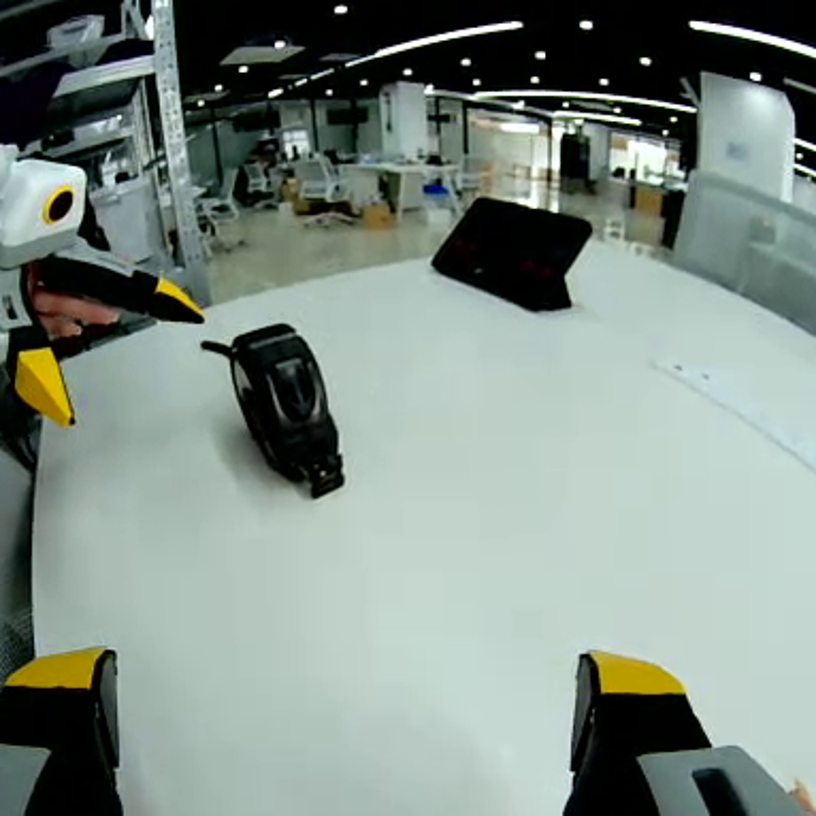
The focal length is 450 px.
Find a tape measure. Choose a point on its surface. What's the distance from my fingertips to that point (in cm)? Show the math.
Where the fingertips would meet: pixel (362, 638), depth ≈ 12.5 cm
Tape measure: pixel (290, 403), depth ≈ 26.8 cm
Ahead = object depth − fingertip depth = 26.8 − 12.5 = 14.3 cm
Right of the fingertips ≈ -3.9 cm
Down from the fingertips ≈ -7.9 cm
Distance = √(ahead² + right² + down²) = √(14.3² + (-3.9)² + (-7.9)²) = 16.8 cm
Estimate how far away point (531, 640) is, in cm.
18.3
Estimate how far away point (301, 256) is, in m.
3.468
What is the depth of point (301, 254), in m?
3.488
